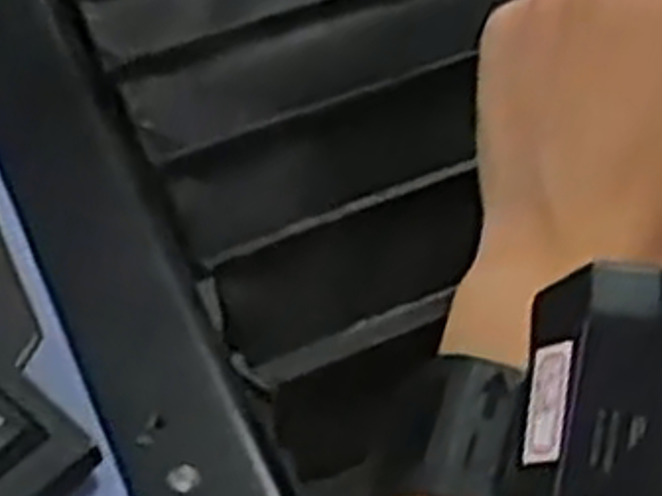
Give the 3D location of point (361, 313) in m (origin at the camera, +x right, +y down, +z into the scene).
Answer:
(0.009, 0.020, 0.435)

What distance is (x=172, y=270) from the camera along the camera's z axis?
42.5cm

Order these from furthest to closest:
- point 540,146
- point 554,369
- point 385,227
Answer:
point 385,227
point 540,146
point 554,369

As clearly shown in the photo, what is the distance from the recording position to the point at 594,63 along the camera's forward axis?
0.355 metres

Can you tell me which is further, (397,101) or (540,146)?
(397,101)

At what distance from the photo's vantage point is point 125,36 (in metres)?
0.517

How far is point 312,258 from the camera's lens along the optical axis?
0.428 meters

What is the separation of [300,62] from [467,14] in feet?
0.199

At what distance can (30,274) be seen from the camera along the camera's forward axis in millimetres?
432

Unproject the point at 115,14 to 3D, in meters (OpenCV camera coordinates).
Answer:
(-0.075, -0.081, 0.512)

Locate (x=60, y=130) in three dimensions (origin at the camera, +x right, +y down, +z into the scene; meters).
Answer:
(-0.087, -0.037, 0.470)

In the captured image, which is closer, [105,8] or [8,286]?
[8,286]

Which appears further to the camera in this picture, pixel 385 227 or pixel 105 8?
pixel 105 8

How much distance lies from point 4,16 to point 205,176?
0.346 ft

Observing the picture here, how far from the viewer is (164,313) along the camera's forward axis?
41.4 cm

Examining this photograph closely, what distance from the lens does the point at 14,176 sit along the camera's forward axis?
45.8 cm

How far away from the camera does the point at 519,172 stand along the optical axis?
36.9cm

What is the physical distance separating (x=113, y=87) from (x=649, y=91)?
0.668ft

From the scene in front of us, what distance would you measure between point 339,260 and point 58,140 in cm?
10.5

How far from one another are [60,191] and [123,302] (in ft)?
0.164

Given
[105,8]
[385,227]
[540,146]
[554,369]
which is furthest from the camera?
[105,8]

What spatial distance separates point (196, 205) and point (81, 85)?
0.065 meters

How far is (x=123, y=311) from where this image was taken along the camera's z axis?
418 mm
